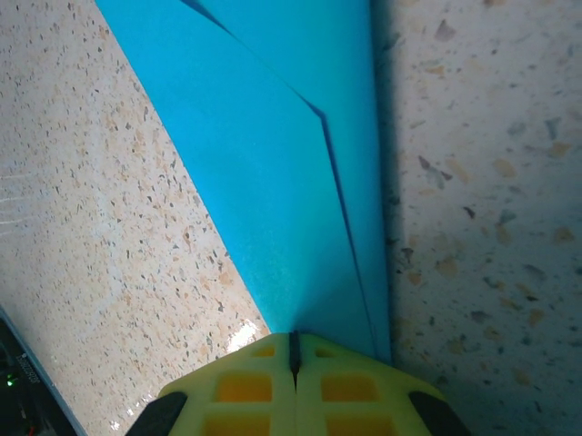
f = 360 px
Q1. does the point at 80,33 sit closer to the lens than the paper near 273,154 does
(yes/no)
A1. no

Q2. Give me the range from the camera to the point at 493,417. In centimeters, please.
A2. Around 6.6 centimeters.

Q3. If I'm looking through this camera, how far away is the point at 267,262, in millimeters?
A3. It's 89 millimeters away.

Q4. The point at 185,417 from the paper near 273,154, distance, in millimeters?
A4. My estimate is 52 millimeters.

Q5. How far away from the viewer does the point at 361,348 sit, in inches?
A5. Looks like 3.1 inches.

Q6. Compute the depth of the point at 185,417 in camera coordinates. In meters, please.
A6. Looks like 0.055 meters.

